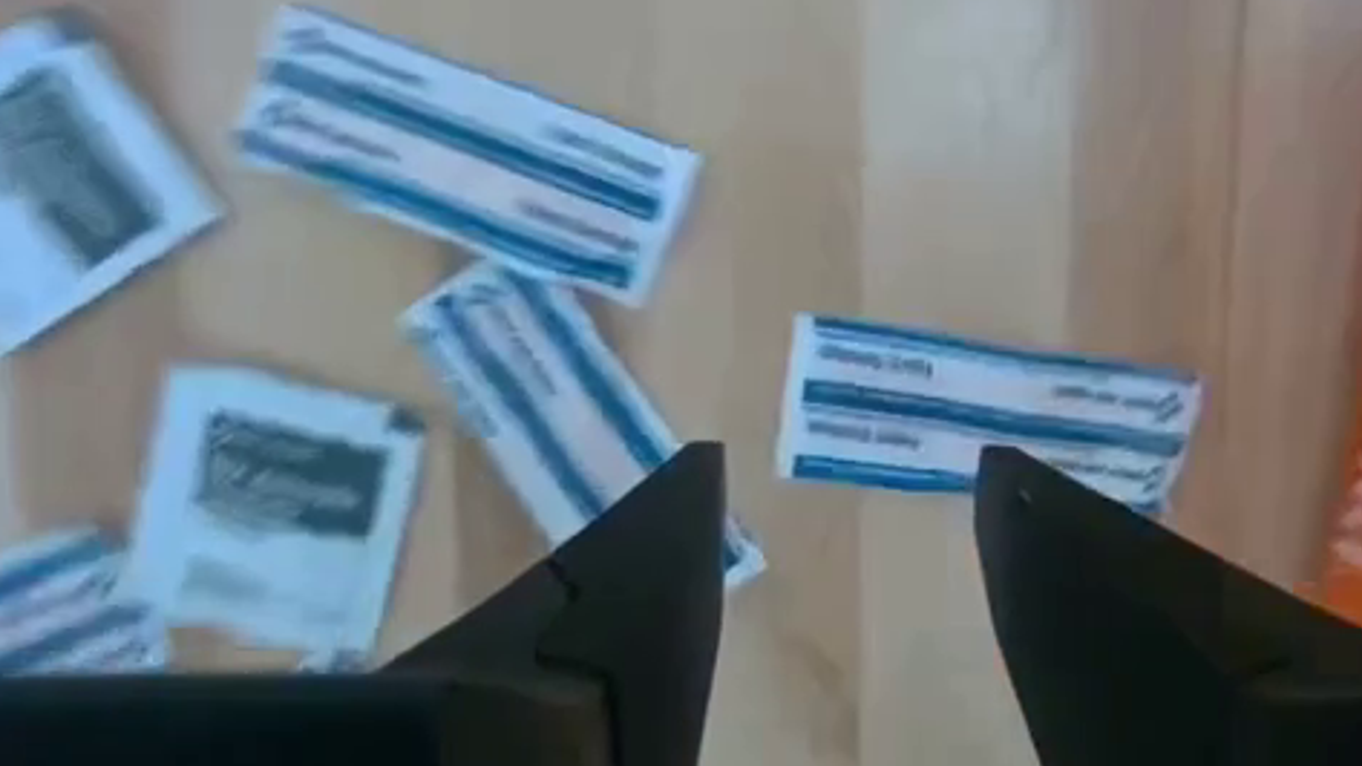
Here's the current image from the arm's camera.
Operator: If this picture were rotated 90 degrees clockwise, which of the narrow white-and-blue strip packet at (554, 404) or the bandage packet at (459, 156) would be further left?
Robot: the narrow white-and-blue strip packet
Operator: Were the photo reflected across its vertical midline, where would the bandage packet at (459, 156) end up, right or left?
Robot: right
